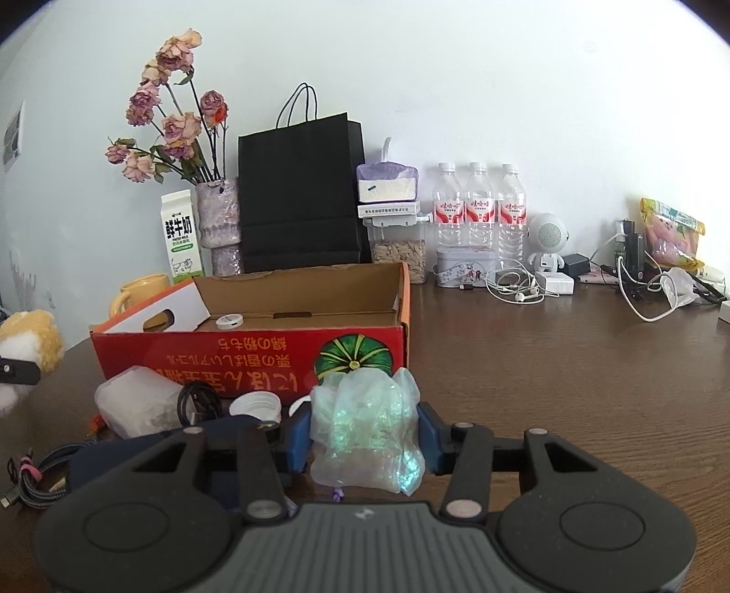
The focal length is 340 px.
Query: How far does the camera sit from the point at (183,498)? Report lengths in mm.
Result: About 53 mm
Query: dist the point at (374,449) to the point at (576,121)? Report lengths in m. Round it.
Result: About 0.75 m
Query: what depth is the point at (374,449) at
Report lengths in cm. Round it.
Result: About 12 cm
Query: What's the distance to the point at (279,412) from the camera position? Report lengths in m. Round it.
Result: About 0.24 m
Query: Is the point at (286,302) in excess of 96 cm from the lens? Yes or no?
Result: No
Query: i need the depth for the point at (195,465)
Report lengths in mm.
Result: About 68 mm
